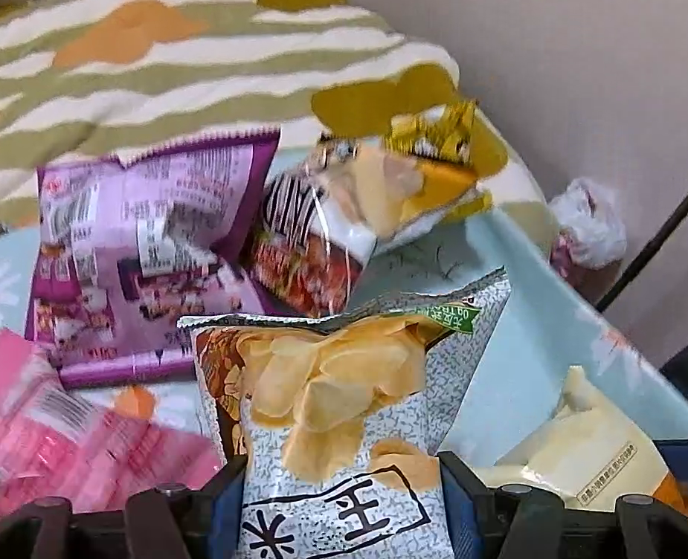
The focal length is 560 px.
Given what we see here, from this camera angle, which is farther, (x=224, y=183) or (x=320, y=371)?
(x=224, y=183)

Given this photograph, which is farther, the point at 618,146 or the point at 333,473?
the point at 618,146

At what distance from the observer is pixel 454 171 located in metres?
0.28

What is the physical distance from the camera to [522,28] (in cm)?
88.9

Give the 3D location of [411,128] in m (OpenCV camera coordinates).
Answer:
(0.041, -0.092, 0.330)

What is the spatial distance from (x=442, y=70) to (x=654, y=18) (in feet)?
1.13

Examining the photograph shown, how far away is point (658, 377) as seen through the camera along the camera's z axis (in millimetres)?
243

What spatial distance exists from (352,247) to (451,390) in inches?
4.89

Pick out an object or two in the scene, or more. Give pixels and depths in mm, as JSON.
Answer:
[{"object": "purple bag", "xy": [146, 256], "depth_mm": 227}, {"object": "red-and-white chip bag", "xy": [324, 225], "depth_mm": 257}, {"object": "pink bag", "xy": [33, 457], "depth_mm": 157}, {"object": "grey-white potato chip bag", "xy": [346, 418], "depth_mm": 124}]

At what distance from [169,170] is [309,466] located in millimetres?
167

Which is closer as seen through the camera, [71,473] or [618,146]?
[71,473]

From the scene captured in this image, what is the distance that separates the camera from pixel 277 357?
0.444ft

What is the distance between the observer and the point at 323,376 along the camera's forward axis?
127 mm

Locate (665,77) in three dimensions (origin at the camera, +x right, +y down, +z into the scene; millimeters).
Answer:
(466, -310, 682)

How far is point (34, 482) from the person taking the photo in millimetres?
153

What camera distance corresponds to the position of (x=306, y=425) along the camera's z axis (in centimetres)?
12.3

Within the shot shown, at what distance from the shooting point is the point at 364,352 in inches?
5.15

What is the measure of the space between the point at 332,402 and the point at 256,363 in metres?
0.02
